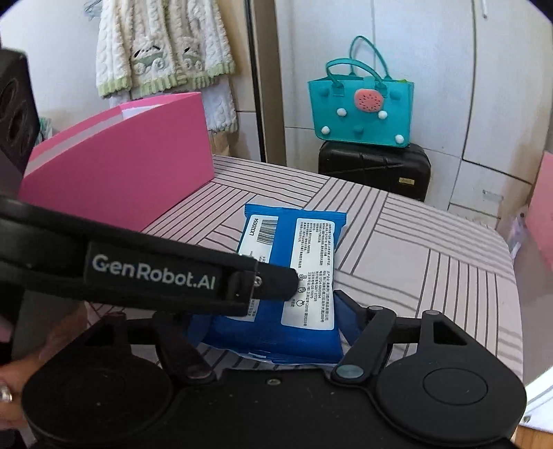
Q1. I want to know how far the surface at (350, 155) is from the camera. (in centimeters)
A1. 70.0 centimeters

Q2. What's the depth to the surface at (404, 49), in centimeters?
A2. 57.8 centimeters

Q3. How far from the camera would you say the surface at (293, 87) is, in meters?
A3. 0.842 meters

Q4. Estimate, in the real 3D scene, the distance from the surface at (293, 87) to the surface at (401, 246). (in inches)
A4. 33.9 inches

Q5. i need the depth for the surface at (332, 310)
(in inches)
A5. 5.1 inches

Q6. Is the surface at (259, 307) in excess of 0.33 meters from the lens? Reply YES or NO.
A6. NO

